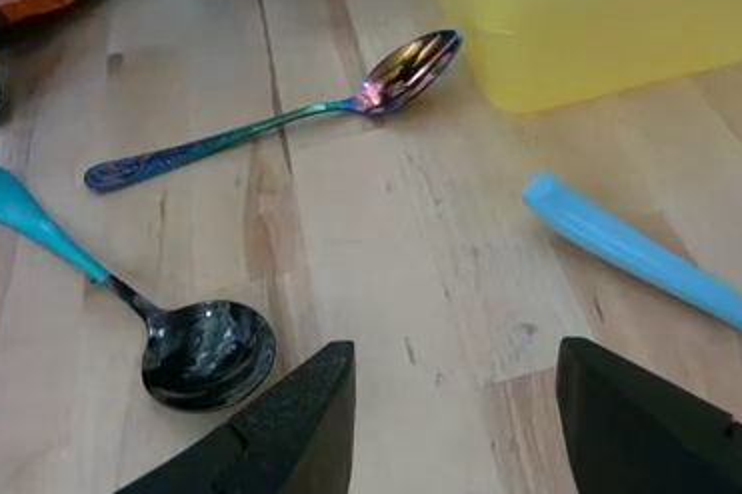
<question>If a gripper meant to grasp the rightmost of the iridescent spoon near column 409, row 69 or the blue-handled spoon near column 209, row 347 in the image slipped onto the other one, which did it end up grasping?</question>
<answer>the blue-handled spoon</answer>
<question>Which way must the camera pan, left or right, for the blue-handled spoon near column 209, row 347 to leave the frame without ever passing the middle?</question>
<answer>right</answer>
